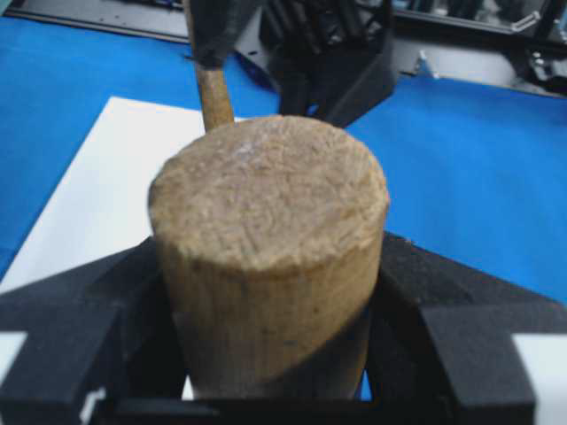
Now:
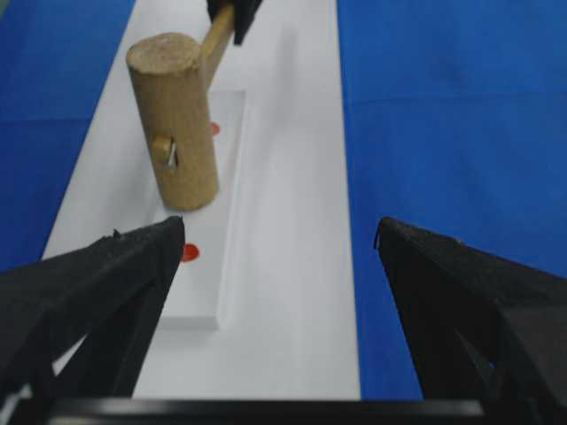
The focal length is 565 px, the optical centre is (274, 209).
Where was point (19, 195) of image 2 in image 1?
out of view
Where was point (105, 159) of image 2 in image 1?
hidden
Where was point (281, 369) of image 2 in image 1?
out of view
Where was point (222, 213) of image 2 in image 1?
out of view
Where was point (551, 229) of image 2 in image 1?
out of view
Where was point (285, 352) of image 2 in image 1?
out of view
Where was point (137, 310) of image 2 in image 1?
on the gripper
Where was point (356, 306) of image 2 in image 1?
out of view
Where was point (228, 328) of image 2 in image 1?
out of view
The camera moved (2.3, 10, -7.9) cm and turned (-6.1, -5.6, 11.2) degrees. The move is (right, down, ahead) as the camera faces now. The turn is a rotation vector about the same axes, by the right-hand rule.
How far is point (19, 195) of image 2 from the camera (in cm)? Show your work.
In image 1: out of view, so can't triangulate
Depth ≈ 45.7 cm
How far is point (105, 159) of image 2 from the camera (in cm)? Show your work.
In image 1: hidden, so can't triangulate
Depth ≈ 46.9 cm
